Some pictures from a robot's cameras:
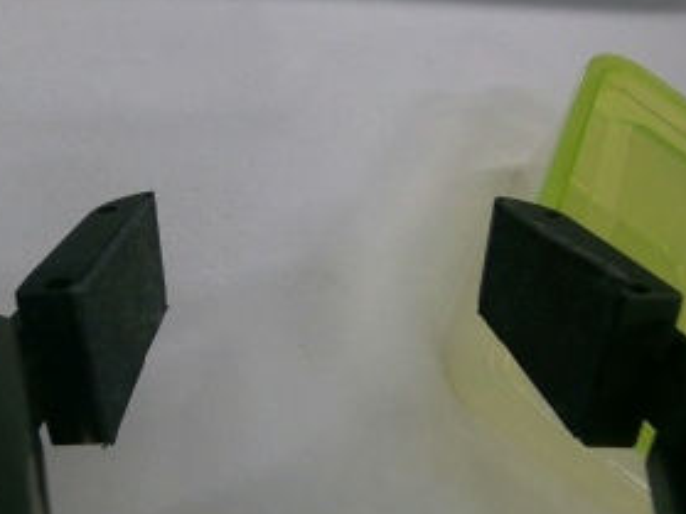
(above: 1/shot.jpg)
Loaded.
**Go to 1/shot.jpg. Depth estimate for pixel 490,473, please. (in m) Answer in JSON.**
{"value_m": 0.162}

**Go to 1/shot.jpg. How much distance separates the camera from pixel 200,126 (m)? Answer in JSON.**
{"value_m": 0.177}

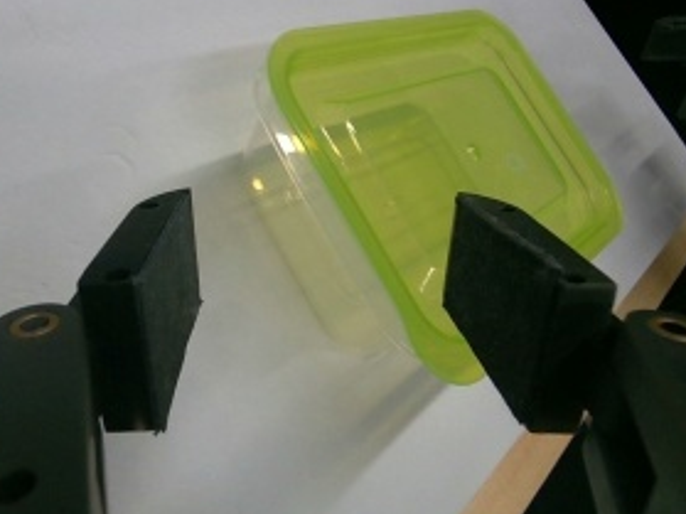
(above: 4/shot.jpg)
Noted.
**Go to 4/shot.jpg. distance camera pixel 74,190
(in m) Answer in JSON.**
{"value_m": 0.151}

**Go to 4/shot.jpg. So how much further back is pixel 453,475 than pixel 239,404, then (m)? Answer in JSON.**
{"value_m": 0.038}

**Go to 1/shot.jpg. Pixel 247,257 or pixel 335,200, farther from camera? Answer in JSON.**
{"value": "pixel 335,200"}

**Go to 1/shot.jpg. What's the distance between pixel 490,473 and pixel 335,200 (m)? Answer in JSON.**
{"value_m": 0.098}

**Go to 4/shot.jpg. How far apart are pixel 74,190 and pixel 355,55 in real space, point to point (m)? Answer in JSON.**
{"value_m": 0.099}

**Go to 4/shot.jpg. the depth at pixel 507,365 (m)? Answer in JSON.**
{"value_m": 0.094}

